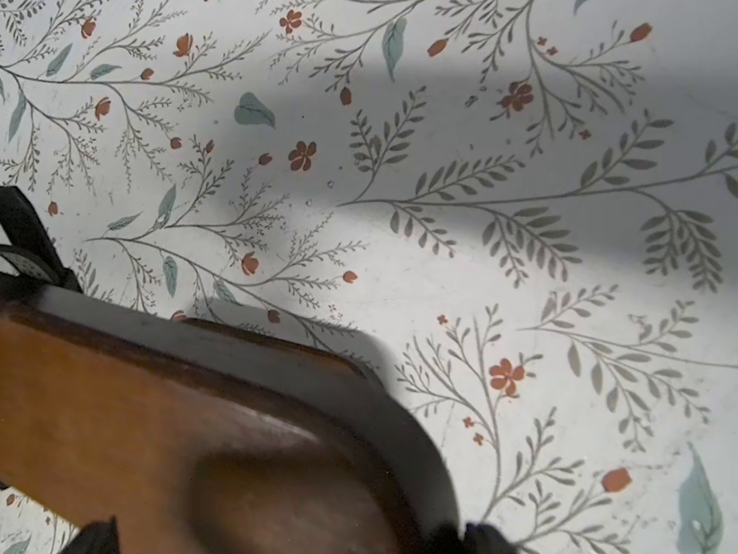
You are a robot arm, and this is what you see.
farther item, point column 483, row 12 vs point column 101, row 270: point column 101, row 270
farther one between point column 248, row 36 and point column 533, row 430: point column 248, row 36
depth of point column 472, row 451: 23.5 centimetres
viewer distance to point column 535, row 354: 23.4 centimetres
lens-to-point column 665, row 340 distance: 21.9 centimetres
